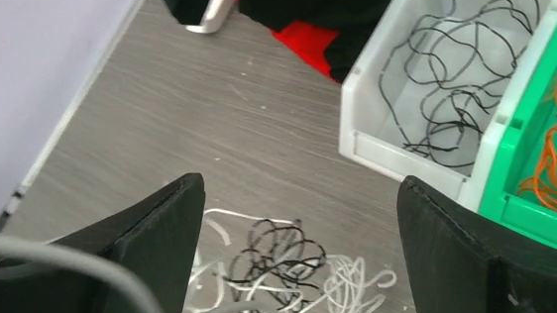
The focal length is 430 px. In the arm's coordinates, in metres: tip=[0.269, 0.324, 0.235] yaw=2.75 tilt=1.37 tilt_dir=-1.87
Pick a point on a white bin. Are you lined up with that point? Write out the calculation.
White bin: at (420, 75)
Going straight down, the gripper lands at: (417, 276)
Error right in the image: about 0.026 m
Error up in the image: about 0.172 m
Image right, in the arm's axes = (cos(yaw), sin(yaw)) = (cos(2.75), sin(2.75)) = (-0.924, 0.382)
Image up, in the arm's axes = (-sin(yaw), cos(yaw)) = (-0.382, -0.924)
Move = error right * image right + error up * image up = 0.026 * (-0.924, 0.382) + 0.172 * (-0.382, -0.924) = (-0.090, -0.149) m
Goal = tip + move = (0.269, 0.324) + (-0.090, -0.149) = (0.179, 0.175) m
Distance to move = sqrt((-0.090)^2 + (-0.149)^2) = 0.174 m
Lined up (within 0.02 m)? 0.174 >= 0.02, so no
